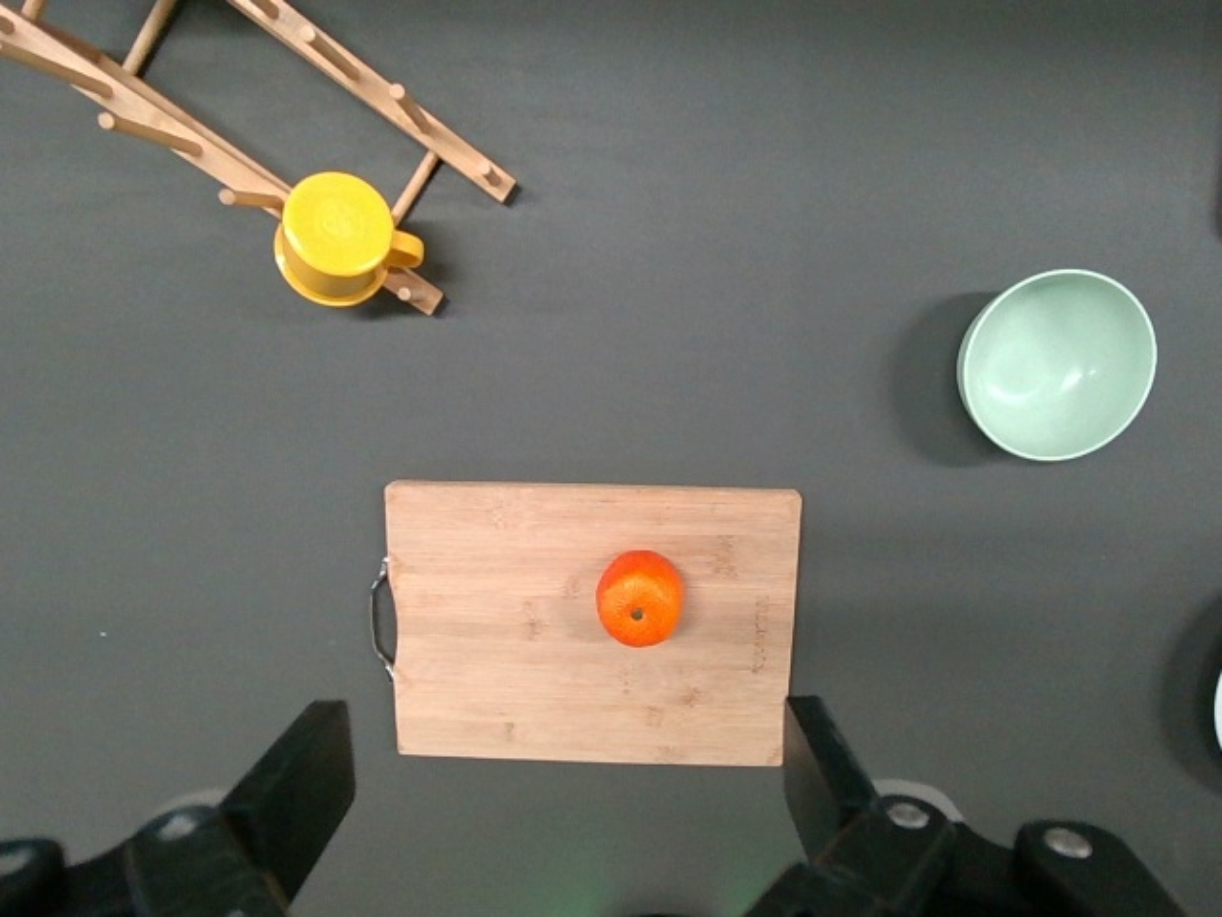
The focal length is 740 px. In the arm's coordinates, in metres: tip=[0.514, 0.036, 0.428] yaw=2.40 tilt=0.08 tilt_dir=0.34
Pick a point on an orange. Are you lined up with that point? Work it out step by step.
Orange: at (642, 598)
Going straight down, the gripper lands at: (625, 456)
Error right in the image ≈ 0.013 m
Error up in the image ≈ -0.095 m
Image right, in the arm's axes = (cos(yaw), sin(yaw)) = (cos(2.40), sin(2.40)) = (-0.737, 0.675)
Image up, in the arm's axes = (-sin(yaw), cos(yaw)) = (-0.675, -0.737)
Move = error right × image right + error up × image up = 0.013 × (-0.737, 0.675) + (-0.095) × (-0.675, -0.737) = (0.055, 0.079) m
New position = tip + move = (0.514, 0.036) + (0.055, 0.079) = (0.569, 0.115) m
Length of the move = √(0.055² + 0.079²) = 0.096 m
Lined up (within 0.02 m)? 0.096 ≥ 0.02, so no
